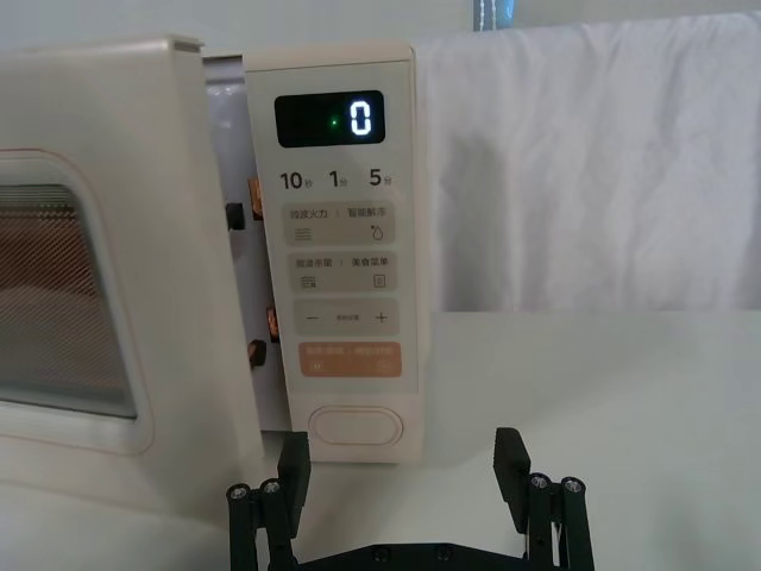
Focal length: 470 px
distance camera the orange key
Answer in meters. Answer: 0.269
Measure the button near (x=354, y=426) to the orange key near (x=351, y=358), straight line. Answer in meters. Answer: 0.048
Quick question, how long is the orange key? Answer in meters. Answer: 0.059
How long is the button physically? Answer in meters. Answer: 0.058
